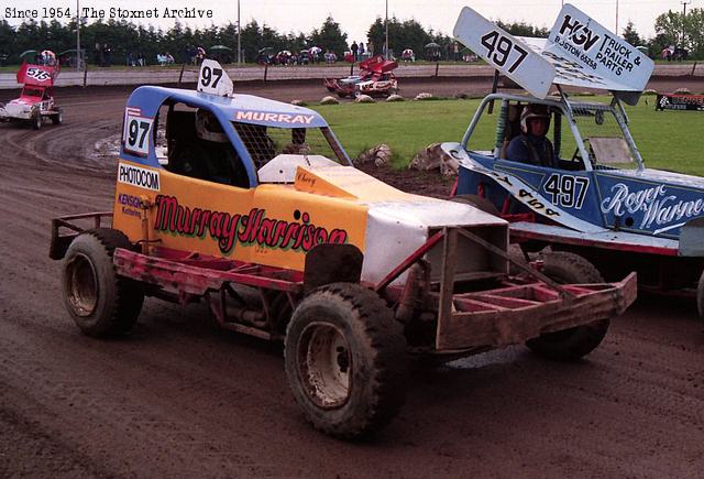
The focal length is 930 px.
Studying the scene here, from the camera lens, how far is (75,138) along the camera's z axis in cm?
2425

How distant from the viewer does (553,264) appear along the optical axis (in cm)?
632

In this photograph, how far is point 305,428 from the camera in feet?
16.9

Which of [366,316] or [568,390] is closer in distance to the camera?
[366,316]

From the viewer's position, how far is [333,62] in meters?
67.6

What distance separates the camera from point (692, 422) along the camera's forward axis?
5355mm

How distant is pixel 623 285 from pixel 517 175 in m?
3.51

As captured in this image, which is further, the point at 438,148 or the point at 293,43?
the point at 293,43

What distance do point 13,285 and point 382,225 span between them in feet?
14.8

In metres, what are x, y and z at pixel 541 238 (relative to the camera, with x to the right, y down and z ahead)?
(1.70, -0.01, 8.33)

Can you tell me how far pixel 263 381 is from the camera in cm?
595

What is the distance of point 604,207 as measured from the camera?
8.42 metres

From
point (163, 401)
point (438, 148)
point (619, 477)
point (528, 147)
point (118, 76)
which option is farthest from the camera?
point (118, 76)

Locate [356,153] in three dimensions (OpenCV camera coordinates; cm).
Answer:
(10, -173, 1877)

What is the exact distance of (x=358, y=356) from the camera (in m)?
4.75

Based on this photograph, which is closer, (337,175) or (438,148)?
(337,175)

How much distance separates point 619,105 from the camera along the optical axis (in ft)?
31.7

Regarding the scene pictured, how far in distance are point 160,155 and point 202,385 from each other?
2257 millimetres

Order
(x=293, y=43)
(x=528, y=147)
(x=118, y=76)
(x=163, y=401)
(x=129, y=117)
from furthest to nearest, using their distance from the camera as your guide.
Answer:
1. (x=293, y=43)
2. (x=118, y=76)
3. (x=528, y=147)
4. (x=129, y=117)
5. (x=163, y=401)

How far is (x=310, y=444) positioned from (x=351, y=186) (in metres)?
1.83

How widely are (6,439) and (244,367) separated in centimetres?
176

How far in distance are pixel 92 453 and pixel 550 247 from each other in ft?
18.4

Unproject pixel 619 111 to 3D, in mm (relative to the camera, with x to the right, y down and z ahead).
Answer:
(2751, -1310, 9570)
